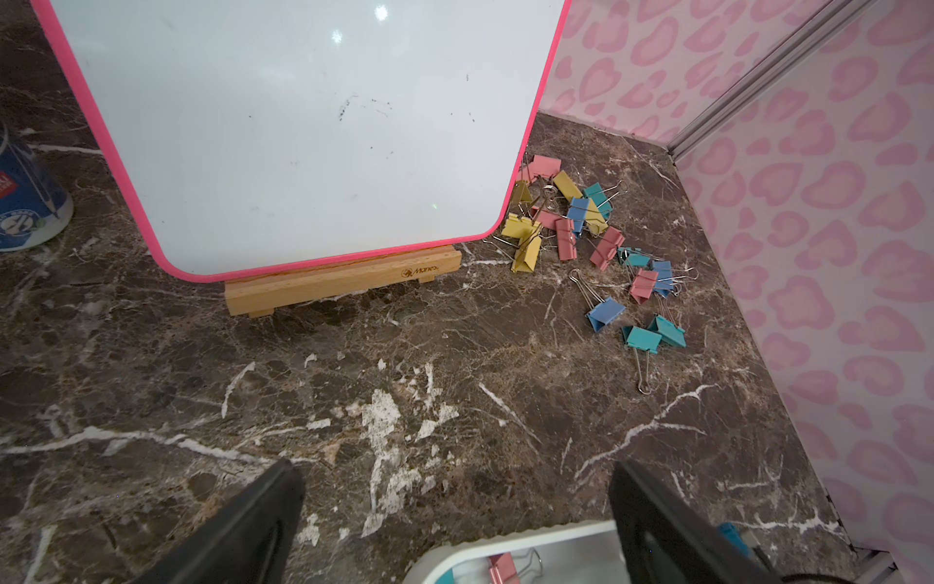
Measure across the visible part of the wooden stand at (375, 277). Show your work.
Real size ≈ 18.6 cm
Opposite edges: (225, 301), (460, 264)
Apparent size = √((460 - 225)² + (301 - 264)²) = 238 px
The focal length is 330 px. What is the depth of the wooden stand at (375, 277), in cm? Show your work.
Distance from the camera = focal length · real size / apparent size = 330 · 18.6 / 238 = 25.8 cm
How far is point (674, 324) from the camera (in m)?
0.469
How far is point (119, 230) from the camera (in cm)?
26.5
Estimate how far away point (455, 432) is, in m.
0.305
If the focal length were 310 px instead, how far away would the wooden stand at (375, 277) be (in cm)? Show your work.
Distance from the camera = focal length · real size / apparent size = 310 · 18.6 / 238 = 24.2 cm
